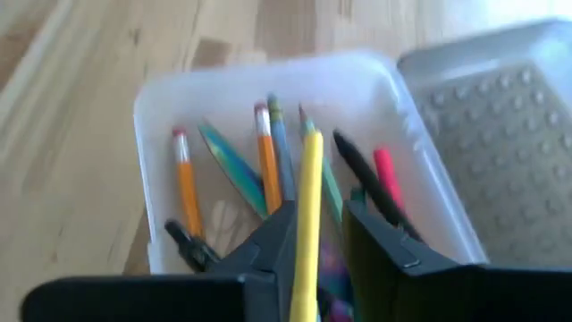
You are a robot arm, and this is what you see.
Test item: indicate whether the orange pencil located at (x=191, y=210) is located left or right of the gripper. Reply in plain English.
Relative to the end effector, the orange pencil located at (x=191, y=210) falls on the left.

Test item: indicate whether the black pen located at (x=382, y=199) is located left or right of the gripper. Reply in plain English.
Relative to the end effector, the black pen located at (x=382, y=199) falls on the right.

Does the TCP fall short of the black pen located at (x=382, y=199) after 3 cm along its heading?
yes

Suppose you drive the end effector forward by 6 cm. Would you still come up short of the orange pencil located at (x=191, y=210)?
no

